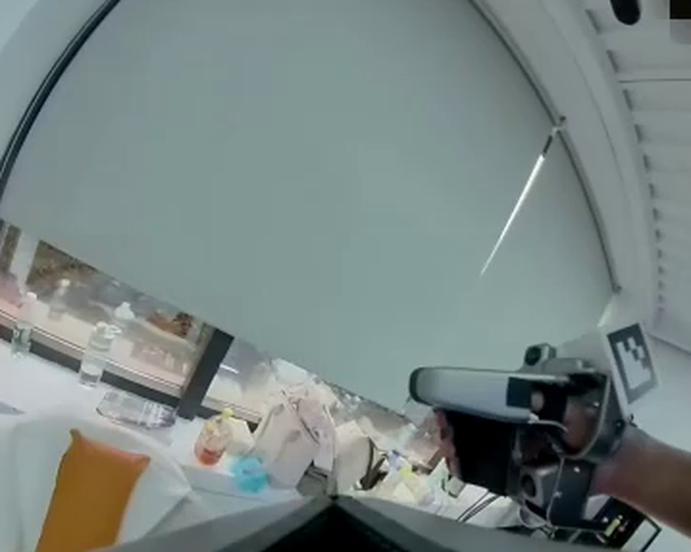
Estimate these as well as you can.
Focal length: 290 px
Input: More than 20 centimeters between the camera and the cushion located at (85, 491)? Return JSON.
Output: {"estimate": true}
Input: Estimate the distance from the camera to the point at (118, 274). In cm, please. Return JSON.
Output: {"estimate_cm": 77.6}
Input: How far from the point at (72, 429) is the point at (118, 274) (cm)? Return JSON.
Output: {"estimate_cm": 49.3}
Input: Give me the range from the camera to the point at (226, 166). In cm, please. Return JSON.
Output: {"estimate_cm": 89.0}
